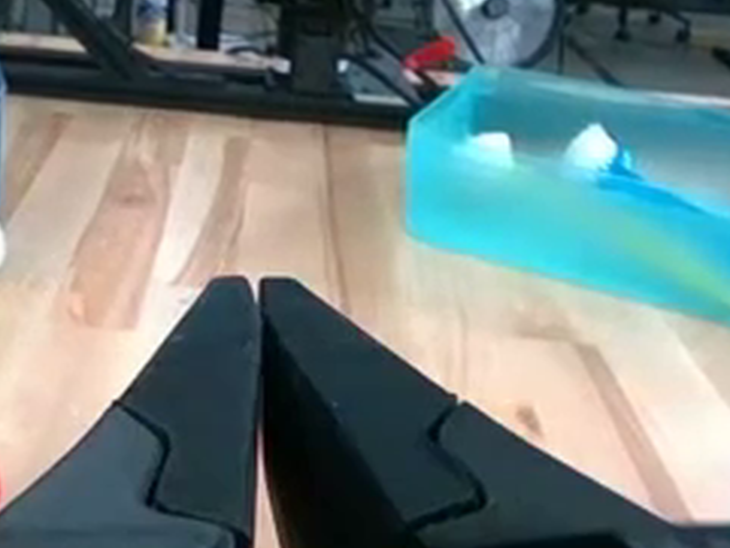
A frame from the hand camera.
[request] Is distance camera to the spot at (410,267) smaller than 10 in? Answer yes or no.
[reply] No.
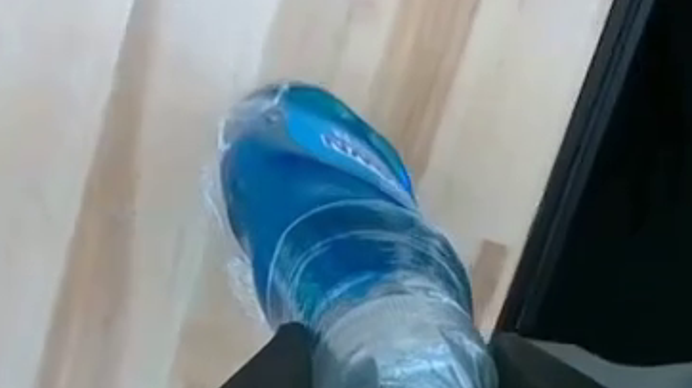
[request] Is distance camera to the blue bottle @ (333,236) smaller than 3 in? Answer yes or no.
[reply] No.
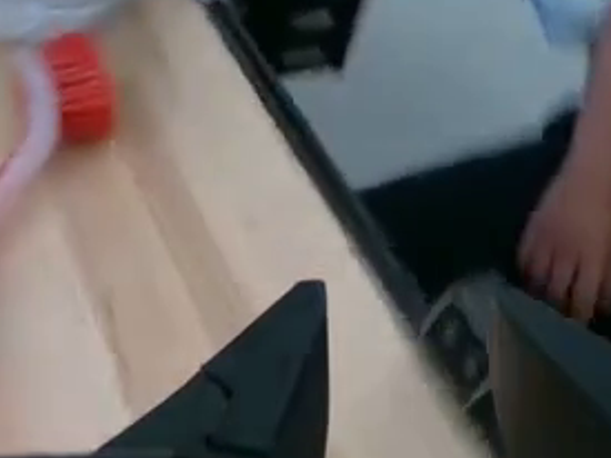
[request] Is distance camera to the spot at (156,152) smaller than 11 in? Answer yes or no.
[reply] No.
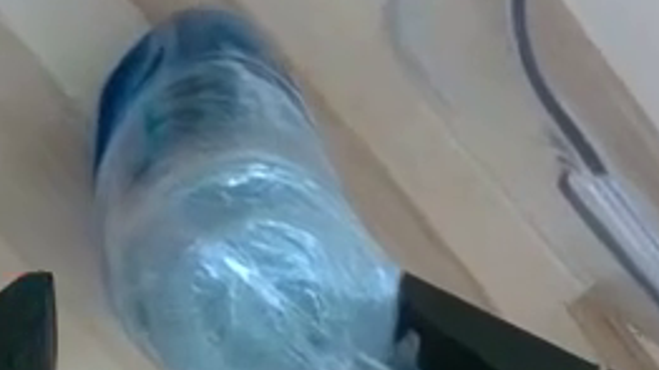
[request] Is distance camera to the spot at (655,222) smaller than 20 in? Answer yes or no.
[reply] Yes.
